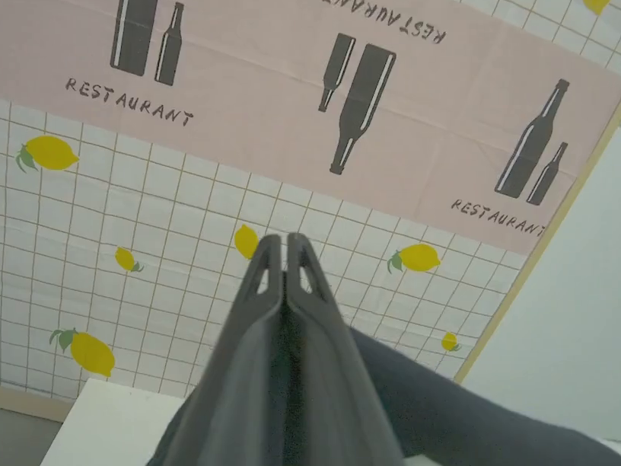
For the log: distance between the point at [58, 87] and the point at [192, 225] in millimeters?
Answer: 265
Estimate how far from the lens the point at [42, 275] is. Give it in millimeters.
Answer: 569
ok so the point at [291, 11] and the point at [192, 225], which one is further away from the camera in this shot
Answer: point at [192, 225]
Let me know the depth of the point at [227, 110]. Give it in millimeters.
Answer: 510
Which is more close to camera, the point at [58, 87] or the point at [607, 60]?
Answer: point at [58, 87]
